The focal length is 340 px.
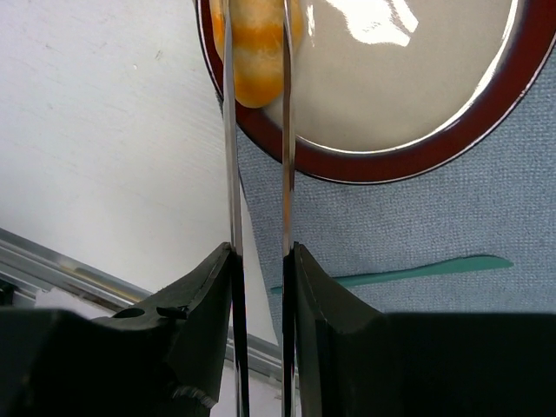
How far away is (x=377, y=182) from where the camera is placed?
23.3 cm

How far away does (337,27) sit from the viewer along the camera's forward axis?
20.7cm

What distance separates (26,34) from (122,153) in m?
0.10

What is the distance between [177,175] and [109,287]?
0.473 feet

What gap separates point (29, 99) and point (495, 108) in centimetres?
33.1

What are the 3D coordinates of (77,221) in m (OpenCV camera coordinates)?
(-0.179, 0.007, 0.301)

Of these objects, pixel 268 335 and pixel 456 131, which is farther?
pixel 268 335

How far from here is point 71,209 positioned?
29.7 cm

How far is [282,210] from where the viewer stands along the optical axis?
0.26 m

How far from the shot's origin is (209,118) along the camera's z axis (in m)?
0.25

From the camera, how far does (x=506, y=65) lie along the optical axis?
0.20m

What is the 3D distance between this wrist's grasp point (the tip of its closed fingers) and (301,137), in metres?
0.11

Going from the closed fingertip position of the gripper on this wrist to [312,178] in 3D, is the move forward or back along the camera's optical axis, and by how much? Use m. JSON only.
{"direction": "forward", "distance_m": 0.101}

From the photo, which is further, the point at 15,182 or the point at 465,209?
the point at 15,182

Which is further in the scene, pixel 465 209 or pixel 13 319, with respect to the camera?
pixel 465 209

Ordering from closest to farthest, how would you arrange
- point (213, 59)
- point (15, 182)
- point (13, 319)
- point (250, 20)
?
point (13, 319) → point (250, 20) → point (213, 59) → point (15, 182)

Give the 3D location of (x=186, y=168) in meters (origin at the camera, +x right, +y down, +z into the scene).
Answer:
(-0.072, -0.035, 0.267)

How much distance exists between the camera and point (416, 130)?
22.6 cm

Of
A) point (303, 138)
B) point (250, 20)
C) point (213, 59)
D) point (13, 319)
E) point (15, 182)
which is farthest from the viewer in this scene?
point (15, 182)

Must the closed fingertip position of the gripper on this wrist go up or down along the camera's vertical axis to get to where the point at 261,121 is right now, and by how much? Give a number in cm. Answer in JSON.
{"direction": "up", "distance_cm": 7.8}

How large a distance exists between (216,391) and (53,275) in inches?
12.30

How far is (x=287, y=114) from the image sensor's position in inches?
8.94

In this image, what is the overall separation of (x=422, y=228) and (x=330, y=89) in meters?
0.13

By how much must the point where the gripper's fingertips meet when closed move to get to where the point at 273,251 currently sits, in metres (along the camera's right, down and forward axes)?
(0.002, 0.015, 0.136)

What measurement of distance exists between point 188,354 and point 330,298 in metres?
0.04

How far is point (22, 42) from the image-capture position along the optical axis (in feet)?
0.80

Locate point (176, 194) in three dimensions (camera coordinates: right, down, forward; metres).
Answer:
(-0.083, -0.016, 0.277)
